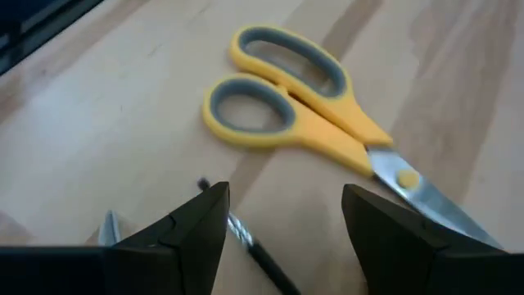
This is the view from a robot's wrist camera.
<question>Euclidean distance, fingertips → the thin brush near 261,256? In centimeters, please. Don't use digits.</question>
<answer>three centimetres</answer>
